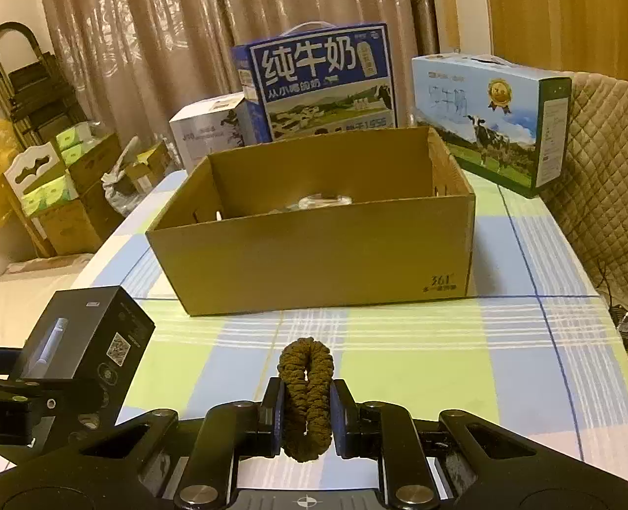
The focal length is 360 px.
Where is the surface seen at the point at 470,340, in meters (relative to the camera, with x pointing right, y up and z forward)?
(0.158, -0.082, 0.340)

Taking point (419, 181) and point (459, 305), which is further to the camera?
point (419, 181)

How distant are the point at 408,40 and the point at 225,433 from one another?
1.522m

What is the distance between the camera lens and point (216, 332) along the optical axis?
1.344ft

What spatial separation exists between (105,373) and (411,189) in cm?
47.7

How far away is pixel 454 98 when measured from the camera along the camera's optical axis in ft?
1.885

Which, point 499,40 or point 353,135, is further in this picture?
point 499,40

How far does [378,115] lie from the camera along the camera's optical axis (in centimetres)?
57.3

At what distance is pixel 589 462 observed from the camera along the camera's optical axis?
203 millimetres

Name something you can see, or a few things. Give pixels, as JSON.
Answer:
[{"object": "brown braided hair tie", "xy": [305, 383]}]

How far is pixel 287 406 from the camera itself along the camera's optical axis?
0.402 ft

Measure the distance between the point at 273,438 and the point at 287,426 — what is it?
0.035 meters

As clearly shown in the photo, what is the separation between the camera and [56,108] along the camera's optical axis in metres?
1.567

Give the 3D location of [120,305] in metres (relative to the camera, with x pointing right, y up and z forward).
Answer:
(-0.118, -0.028, 0.201)

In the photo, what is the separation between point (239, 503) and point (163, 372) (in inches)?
14.42

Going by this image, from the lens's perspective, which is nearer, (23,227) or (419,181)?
(419,181)

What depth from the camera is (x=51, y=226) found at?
1.179m

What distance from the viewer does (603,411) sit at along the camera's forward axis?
0.768ft
